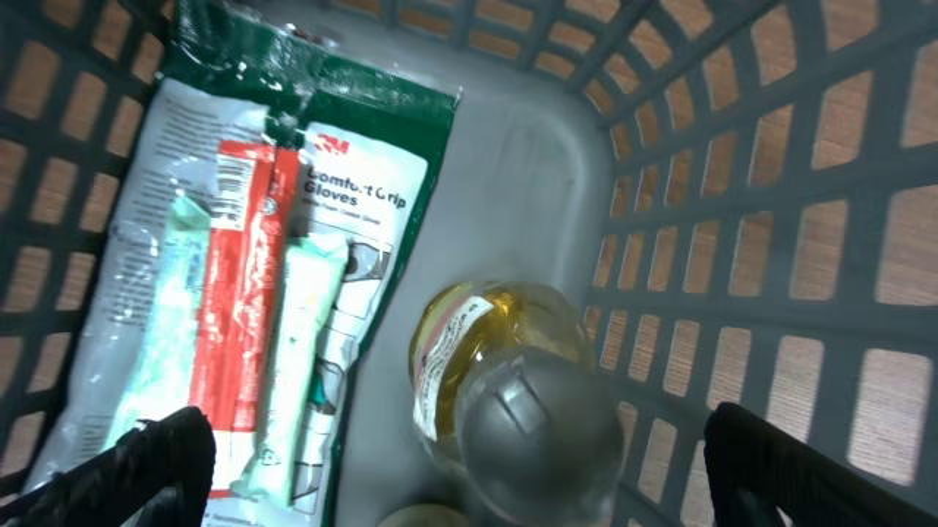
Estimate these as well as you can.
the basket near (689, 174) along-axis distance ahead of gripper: 11.1 cm
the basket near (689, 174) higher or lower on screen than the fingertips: higher
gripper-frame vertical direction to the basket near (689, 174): up
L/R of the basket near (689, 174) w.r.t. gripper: right
